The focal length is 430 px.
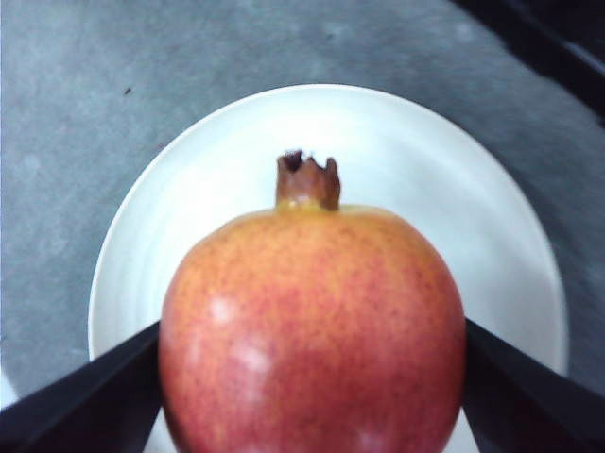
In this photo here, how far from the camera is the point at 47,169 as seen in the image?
252 mm

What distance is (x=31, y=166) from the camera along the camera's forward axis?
255 mm

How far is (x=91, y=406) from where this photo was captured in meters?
0.079

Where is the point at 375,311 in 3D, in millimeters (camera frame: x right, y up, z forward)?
(13, -17, 83)

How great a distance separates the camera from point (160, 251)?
0.212m

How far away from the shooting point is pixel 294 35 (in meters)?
0.233

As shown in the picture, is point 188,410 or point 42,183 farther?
point 42,183

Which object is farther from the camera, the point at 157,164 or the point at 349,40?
the point at 349,40

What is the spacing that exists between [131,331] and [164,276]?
2.9 cm

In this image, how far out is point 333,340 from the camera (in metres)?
0.079

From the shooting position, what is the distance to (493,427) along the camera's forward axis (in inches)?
3.64

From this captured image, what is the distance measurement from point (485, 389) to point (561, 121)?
0.499ft

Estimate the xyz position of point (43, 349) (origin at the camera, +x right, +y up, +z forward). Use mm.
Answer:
(-145, -68, 233)

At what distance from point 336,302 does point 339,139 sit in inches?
5.27

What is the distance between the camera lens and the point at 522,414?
8.2cm

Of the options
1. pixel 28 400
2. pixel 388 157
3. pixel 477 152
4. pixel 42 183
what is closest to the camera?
pixel 28 400

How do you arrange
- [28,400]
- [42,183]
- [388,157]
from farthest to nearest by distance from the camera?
[42,183] > [388,157] > [28,400]

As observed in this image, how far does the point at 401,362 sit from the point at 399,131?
131mm

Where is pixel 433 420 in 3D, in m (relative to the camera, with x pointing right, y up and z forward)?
(0.024, -0.039, 0.085)

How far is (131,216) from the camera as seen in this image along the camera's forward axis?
0.678ft

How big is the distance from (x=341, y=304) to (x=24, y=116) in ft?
0.883

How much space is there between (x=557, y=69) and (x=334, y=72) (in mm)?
104

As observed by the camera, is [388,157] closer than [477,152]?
No
